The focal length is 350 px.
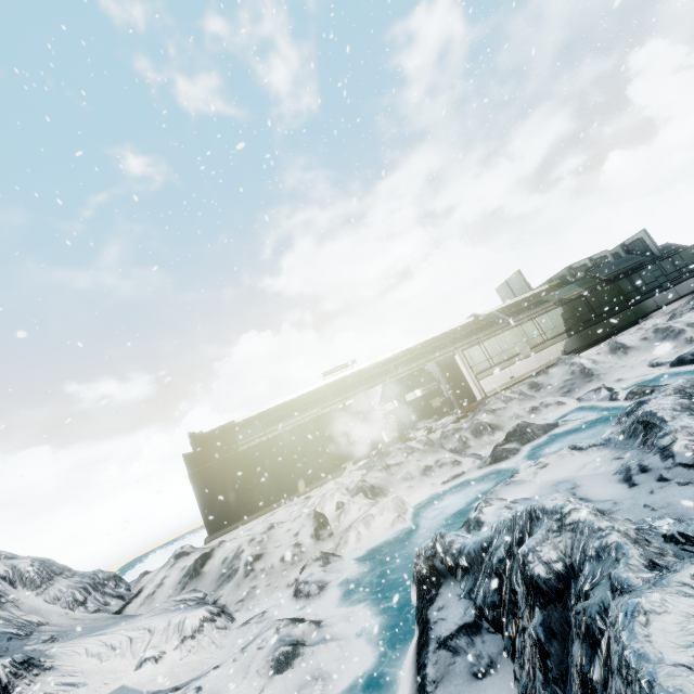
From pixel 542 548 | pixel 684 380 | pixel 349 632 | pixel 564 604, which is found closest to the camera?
pixel 564 604

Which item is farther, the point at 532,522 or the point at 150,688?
the point at 150,688

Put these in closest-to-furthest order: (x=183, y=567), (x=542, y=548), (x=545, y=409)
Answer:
1. (x=542, y=548)
2. (x=183, y=567)
3. (x=545, y=409)

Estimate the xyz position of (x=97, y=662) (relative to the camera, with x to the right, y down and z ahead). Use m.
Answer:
(-4.86, 6.13, 6.75)

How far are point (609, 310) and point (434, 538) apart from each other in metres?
21.0

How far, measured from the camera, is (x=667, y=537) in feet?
9.80

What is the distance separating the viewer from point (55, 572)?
1014cm

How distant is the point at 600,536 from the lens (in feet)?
9.28

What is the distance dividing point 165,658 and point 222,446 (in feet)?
33.5

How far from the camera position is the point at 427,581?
4621 millimetres

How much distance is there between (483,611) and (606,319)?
21.3m

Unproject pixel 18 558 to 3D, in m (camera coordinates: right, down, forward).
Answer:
(-9.67, 6.25, 10.23)

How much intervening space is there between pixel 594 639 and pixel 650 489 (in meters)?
3.73

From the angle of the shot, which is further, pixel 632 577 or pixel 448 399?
pixel 448 399

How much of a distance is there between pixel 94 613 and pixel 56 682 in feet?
11.9

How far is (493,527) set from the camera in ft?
14.6

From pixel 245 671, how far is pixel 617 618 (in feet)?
17.7

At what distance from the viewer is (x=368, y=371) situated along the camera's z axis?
1983cm

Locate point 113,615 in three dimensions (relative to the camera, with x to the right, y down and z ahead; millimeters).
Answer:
(-6408, 7360, 9516)

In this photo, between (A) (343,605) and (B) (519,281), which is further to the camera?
(B) (519,281)

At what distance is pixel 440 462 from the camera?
11.2 meters

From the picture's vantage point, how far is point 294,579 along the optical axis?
8031 mm

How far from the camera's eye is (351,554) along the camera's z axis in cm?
830
